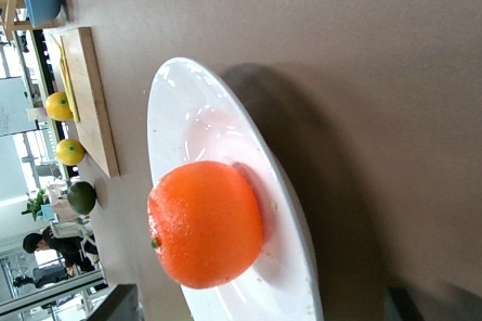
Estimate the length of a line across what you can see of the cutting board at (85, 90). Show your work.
Actual span ~ 23.4 cm
Edges: (73, 29), (101, 168)
Span in the image = sqrt((101 - 73)**2 + (168 - 29)**2) = 142 px
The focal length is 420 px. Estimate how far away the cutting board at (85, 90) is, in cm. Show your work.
Depth = focal length * actual span / span in the image = 420 * 23.4 / 142 = 69.2 cm
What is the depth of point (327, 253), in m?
0.21
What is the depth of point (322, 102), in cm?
18.8
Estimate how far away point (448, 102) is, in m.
0.13
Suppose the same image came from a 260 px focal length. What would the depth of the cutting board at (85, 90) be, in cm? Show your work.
Depth = focal length * actual span / span in the image = 260 * 23.4 / 142 = 42.8 cm
